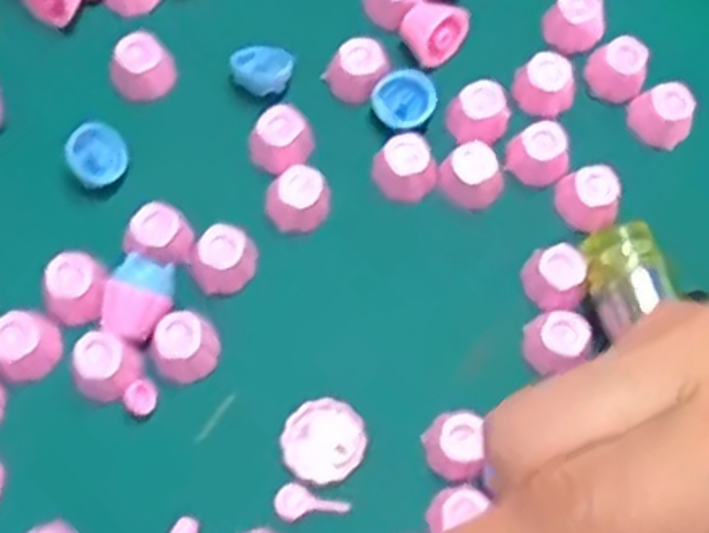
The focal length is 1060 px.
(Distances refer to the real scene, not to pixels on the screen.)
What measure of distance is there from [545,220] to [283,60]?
0.10m

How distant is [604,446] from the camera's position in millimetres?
179

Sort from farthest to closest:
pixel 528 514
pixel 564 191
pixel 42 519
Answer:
pixel 564 191
pixel 42 519
pixel 528 514

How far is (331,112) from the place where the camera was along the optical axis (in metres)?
0.35

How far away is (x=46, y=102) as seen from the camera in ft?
1.13

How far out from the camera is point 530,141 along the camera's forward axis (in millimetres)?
333

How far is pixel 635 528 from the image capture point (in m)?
0.17

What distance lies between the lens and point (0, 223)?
337 millimetres

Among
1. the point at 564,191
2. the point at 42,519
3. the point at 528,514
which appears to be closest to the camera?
the point at 528,514

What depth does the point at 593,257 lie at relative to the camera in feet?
1.05

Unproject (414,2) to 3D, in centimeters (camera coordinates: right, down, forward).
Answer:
(2.0, -8.9, 35.4)

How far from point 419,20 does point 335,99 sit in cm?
3.8

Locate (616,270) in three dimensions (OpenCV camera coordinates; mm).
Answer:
(78, 1, 314)

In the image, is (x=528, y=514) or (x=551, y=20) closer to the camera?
(x=528, y=514)

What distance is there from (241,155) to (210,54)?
40mm

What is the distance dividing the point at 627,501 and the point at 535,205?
177 millimetres

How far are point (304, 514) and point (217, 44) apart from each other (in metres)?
0.16

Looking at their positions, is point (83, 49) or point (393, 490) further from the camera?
point (83, 49)

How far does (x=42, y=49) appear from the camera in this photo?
351 millimetres

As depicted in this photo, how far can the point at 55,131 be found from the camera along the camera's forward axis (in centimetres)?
34.4

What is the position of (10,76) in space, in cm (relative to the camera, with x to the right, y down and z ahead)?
(-11.3, -6.2, 34.7)

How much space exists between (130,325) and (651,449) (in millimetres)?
176

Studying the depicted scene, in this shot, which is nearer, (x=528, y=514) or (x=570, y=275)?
(x=528, y=514)
